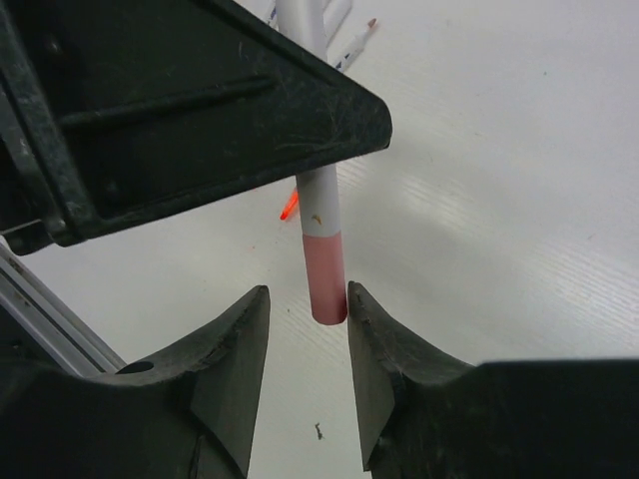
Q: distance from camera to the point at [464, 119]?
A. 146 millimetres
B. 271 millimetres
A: B
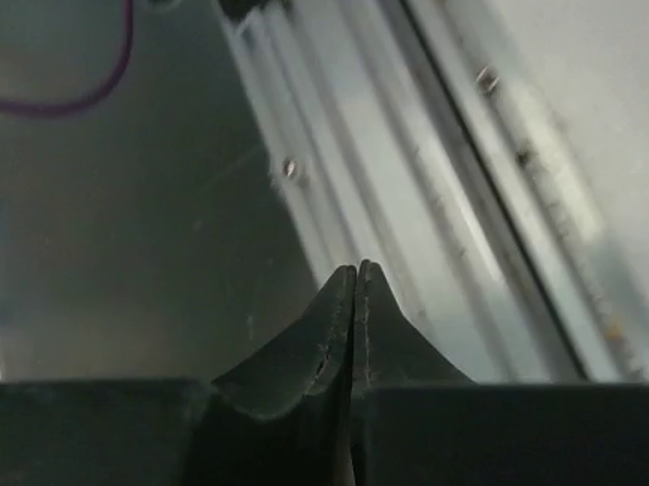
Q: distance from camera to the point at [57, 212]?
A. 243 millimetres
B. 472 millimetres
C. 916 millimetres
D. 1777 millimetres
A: B
